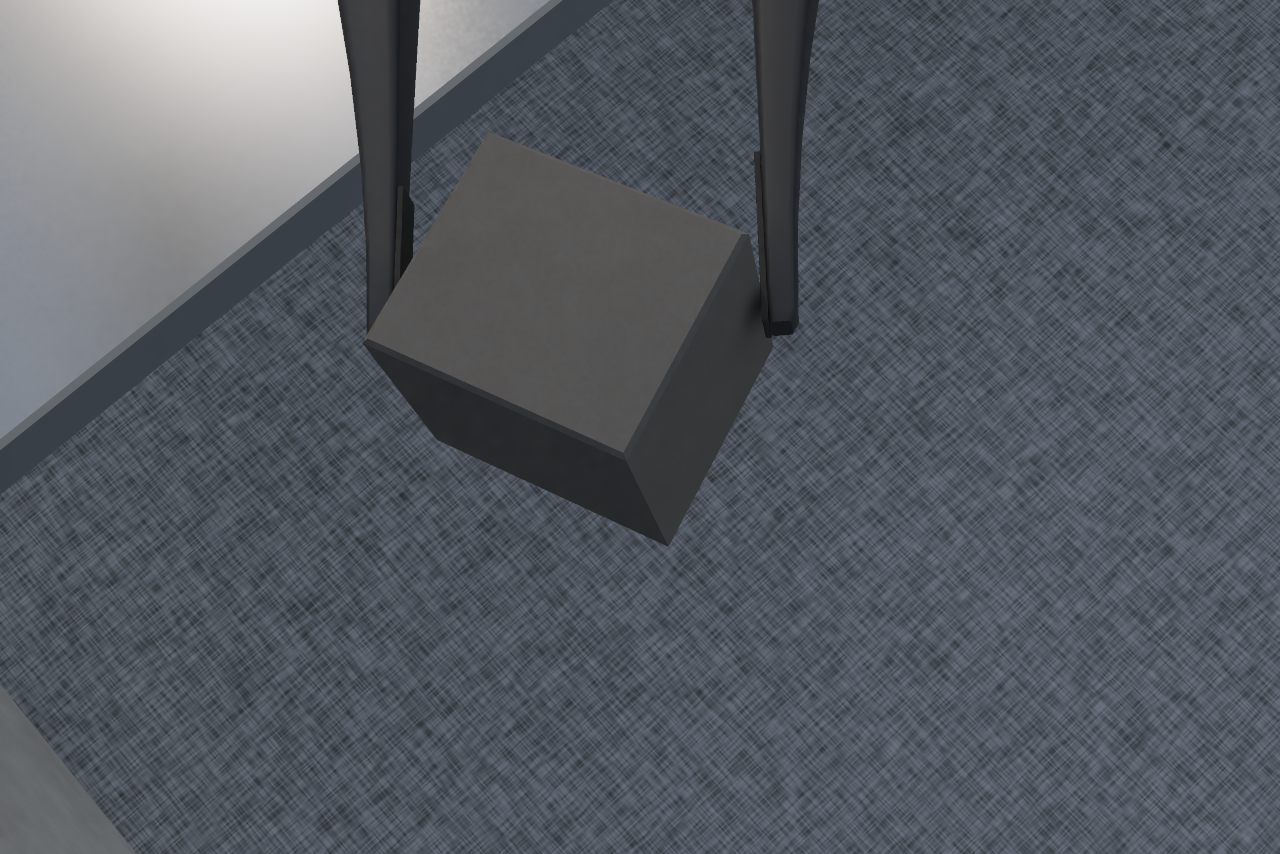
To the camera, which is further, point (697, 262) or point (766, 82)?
point (766, 82)

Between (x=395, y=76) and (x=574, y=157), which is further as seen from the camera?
(x=574, y=157)

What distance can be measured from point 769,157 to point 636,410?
50 millimetres

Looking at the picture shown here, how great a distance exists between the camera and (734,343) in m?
0.242

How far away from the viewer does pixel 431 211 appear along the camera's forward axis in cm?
128.5

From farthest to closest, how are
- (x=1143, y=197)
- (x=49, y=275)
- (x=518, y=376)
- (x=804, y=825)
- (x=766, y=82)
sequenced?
(x=1143, y=197), (x=804, y=825), (x=49, y=275), (x=766, y=82), (x=518, y=376)

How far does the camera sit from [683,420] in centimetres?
23.4

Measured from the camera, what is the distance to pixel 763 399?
1241 mm

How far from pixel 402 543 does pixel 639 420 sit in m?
1.010

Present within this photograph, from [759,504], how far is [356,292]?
33.8cm

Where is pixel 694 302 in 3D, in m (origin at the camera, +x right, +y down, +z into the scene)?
(0.007, -0.016, 0.224)

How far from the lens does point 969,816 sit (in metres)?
1.155

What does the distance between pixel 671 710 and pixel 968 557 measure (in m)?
0.237

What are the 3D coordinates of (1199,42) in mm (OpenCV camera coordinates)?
(435, -299, 1324)

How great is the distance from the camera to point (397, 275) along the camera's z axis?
252mm

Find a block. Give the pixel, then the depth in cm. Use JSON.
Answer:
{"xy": [577, 334], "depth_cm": 22.5}

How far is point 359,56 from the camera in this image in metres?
0.263

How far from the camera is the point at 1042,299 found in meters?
1.263
